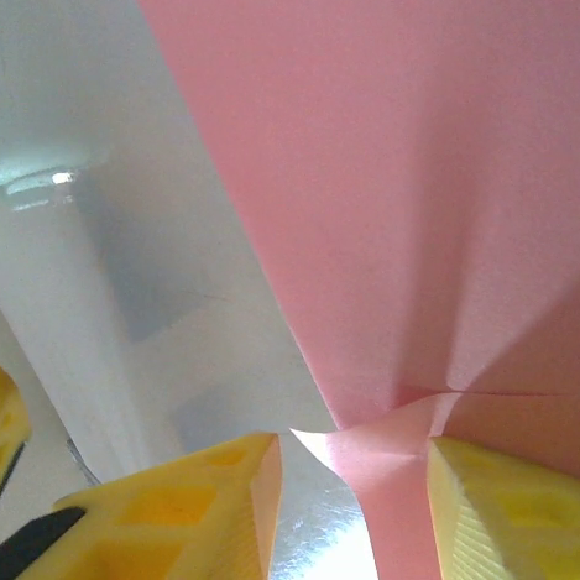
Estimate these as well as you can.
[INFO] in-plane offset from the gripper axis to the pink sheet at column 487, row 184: 0.6 in to the right; 2.2 in up
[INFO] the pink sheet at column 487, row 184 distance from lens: 2.4 in
